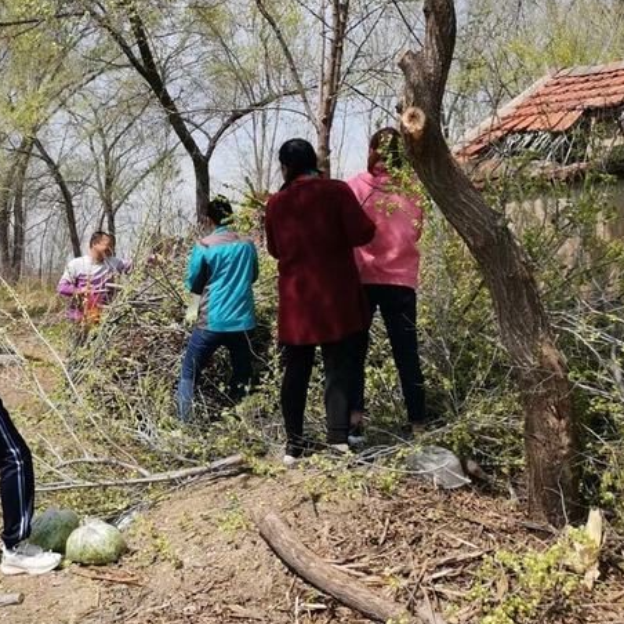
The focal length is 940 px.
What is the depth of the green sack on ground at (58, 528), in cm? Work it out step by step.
Opposite edges: (65, 508), (44, 550)
True size ≈ 26.5 cm
Size in pixels = √((65 - 44)² + (550 - 508)²) = 47 px
Distance = focal length · true size / size in pixels = 940 · 26.5 / 47 = 530.0 cm
